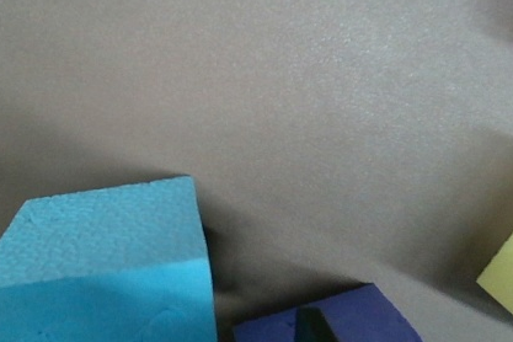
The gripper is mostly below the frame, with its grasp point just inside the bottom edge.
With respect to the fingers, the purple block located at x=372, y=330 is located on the right.
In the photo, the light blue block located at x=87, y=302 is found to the left of the gripper.
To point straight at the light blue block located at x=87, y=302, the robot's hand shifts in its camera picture up.
